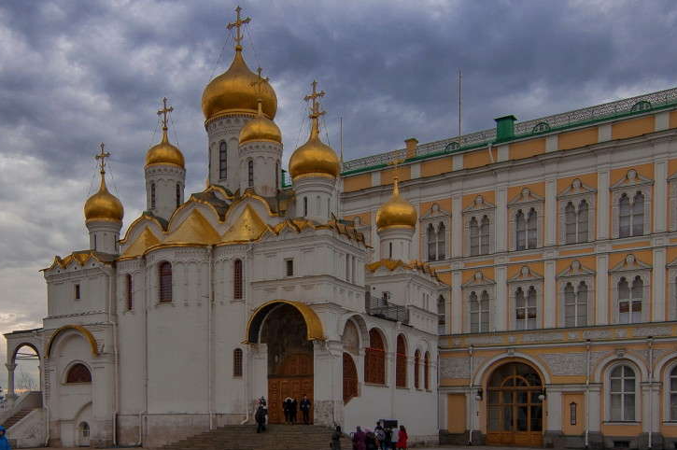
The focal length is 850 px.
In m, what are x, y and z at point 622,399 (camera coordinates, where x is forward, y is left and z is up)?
(36.37, -11.77, -7.28)

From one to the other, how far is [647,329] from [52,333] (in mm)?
25120

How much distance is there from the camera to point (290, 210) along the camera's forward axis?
36021mm

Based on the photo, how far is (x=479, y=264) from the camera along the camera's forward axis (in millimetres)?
40707

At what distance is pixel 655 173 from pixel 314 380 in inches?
686

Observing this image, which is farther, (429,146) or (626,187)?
(429,146)

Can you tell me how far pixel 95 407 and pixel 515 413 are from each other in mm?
18712

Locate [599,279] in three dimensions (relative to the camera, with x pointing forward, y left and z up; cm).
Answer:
(3763, -1116, -237)

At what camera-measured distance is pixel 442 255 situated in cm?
4211

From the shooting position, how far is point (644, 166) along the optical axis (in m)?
37.4

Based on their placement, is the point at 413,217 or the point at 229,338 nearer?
the point at 229,338

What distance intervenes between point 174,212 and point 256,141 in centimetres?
475

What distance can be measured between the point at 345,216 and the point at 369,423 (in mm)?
14805

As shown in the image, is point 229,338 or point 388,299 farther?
point 388,299

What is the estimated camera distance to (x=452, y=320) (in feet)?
135

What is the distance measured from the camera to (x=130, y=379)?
1342 inches

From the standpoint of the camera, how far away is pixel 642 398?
1408 inches

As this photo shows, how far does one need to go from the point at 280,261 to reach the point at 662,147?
56.3ft

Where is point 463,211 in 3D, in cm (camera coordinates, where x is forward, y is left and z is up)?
(4153, -597, 64)

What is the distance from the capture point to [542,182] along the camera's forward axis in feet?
130

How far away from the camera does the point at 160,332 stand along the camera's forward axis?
3321 cm
